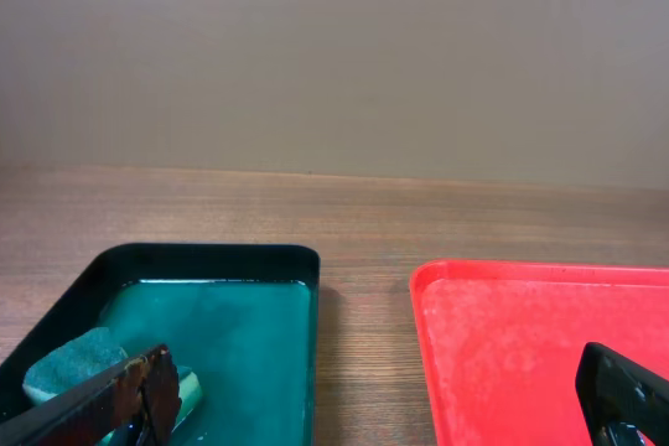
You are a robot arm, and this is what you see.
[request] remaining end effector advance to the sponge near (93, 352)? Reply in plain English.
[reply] About 0.124 metres, forward only.
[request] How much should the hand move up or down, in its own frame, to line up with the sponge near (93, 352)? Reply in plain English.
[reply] You'd move 0.116 metres down.
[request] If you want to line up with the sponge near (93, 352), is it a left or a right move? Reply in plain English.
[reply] The answer is left.
